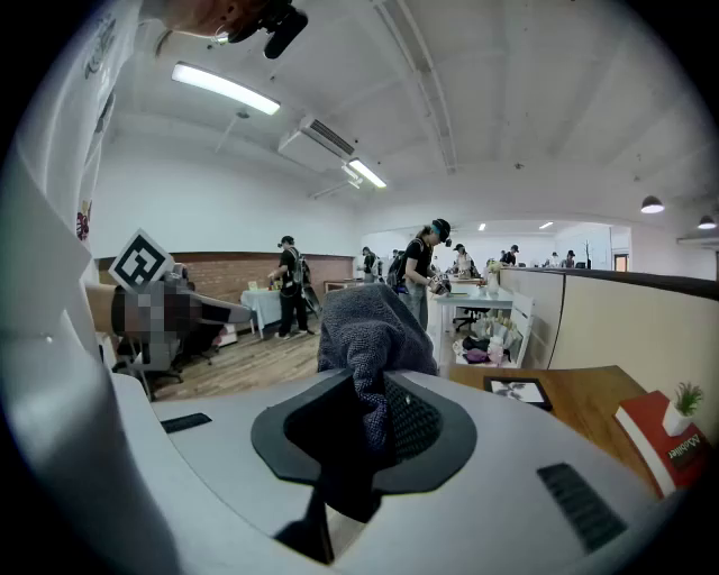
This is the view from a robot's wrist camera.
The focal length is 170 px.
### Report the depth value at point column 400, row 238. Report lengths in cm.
around 496.5 cm

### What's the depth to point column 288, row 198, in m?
around 3.119 m

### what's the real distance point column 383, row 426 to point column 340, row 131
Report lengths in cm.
around 357.8 cm

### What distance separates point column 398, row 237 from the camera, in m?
around 4.980 m

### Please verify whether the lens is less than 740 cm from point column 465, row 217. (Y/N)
Y

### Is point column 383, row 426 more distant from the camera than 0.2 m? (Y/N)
N

